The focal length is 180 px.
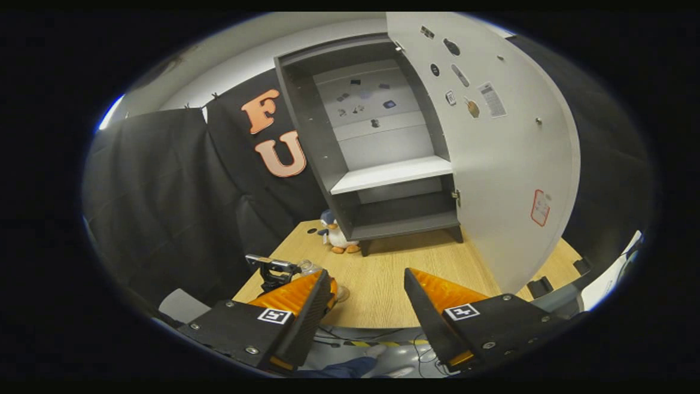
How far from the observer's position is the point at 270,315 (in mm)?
62

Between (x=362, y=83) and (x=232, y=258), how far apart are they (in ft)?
4.221

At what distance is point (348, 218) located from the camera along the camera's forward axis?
0.624m

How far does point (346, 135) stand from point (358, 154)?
11.2 cm

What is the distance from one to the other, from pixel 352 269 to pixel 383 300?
0.623 feet

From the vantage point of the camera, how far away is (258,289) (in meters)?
0.600

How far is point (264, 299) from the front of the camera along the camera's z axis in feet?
0.280

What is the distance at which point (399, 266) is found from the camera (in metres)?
0.520

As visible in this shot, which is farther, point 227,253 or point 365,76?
point 227,253

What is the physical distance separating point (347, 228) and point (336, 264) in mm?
173

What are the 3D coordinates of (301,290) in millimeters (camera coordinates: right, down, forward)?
(-34, 71, 104)

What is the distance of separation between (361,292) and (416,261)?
0.205 meters

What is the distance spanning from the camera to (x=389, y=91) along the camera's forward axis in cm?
63.8

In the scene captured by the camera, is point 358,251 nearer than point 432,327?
No

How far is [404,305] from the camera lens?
374mm

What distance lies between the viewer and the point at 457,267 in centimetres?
42.4

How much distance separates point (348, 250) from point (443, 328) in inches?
24.85

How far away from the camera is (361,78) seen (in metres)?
0.623

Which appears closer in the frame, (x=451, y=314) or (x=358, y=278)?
(x=451, y=314)

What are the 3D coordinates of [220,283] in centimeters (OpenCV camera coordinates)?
(-94.2, 65.7, 84.7)

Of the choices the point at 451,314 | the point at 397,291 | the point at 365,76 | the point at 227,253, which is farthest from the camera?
the point at 227,253

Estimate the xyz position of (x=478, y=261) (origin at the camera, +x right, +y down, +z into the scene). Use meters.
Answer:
(0.387, 0.216, 0.405)

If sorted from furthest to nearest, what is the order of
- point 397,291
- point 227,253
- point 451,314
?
point 227,253, point 397,291, point 451,314
